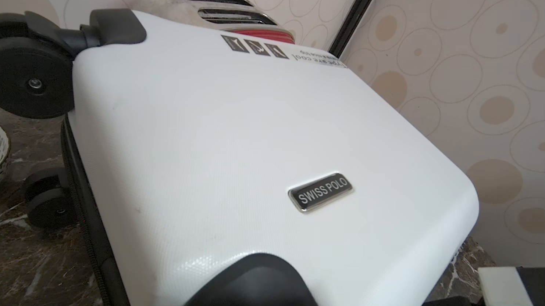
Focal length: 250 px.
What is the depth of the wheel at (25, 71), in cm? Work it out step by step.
Actual size ≈ 5.2 cm
Edges: (25, 37), (25, 117)
Size in pixels = 117 − 37 = 80 px
Depth = focal length × actual size ÷ size in pixels = 250 × 5.2 ÷ 80 = 16.2 cm
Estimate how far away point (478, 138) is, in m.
0.604
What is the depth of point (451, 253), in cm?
20.0
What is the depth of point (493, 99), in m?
0.566
